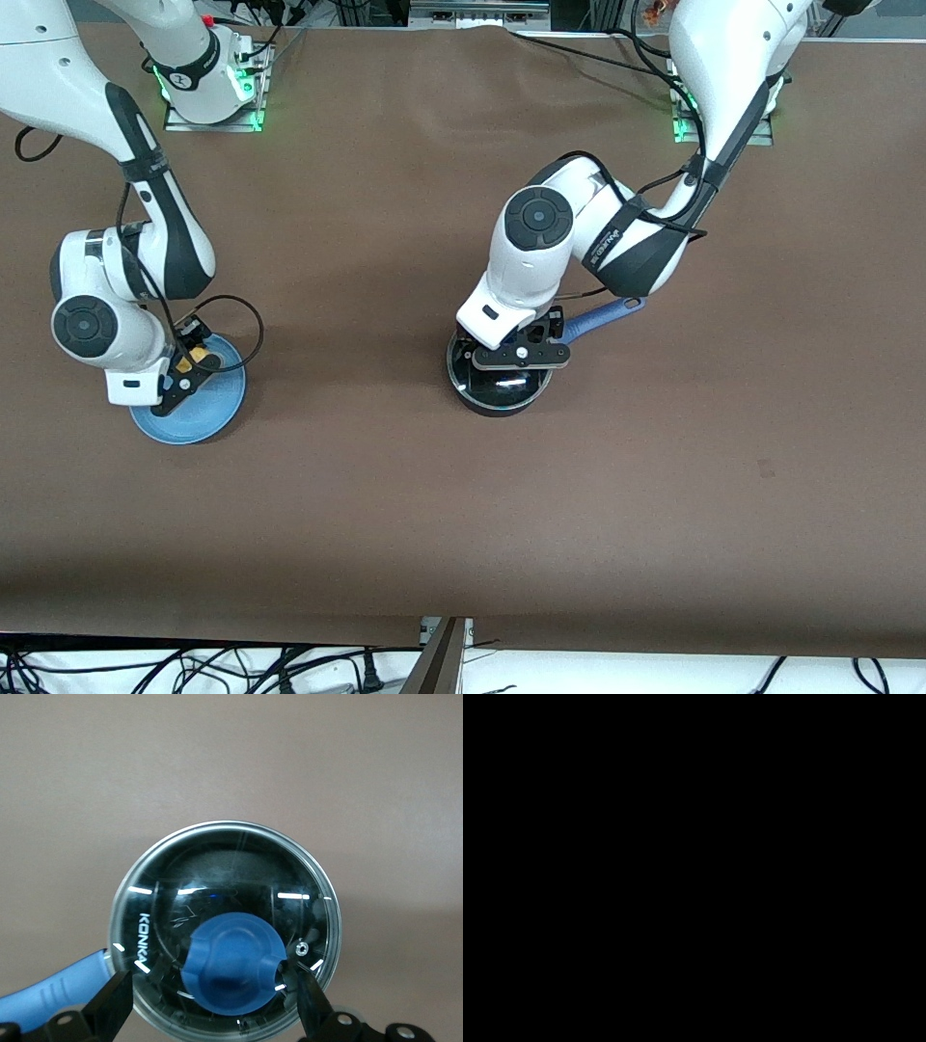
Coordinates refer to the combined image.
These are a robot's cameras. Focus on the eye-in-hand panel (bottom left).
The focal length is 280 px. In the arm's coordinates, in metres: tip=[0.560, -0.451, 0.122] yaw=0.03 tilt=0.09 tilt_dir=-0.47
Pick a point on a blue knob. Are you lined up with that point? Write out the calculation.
Blue knob: at (235, 963)
Spot straight below the gripper: (215, 977)
Error right in the picture ≈ 0.011 m
Error up in the picture ≈ 0.010 m
Picture right, in the arm's axes = (cos(yaw), sin(yaw)) = (cos(0.03), sin(0.03)) = (1.000, 0.030)
Picture up, in the arm's axes = (-sin(yaw), cos(yaw)) = (-0.030, 1.000)
Move = error right × picture right + error up × picture up = 0.011 × (1.000, 0.030) + 0.010 × (-0.030, 1.000) = (0.011, 0.010) m
Target = tip + move = (0.560, -0.451) + (0.011, 0.010) = (0.571, -0.441) m
Distance to move = √(0.011² + 0.010²) = 0.015 m
Lined up (within 0.02 m)? 0.015 < 0.02, so yes
